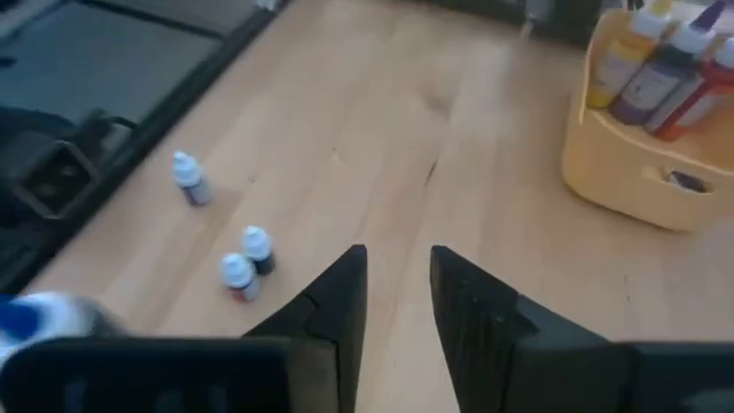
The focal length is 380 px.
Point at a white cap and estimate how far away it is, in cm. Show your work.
Location: (256, 239)
Edges: (242, 243), (271, 243)
Apparent size = 271 − 242 = 29 px
Actual size ≈ 1.7 cm
Distance = focal length × actual size / apparent size = 380 × 1.7 / 29 = 22.3 cm
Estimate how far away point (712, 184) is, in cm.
25.2
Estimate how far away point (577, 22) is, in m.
0.442
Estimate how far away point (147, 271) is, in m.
0.241
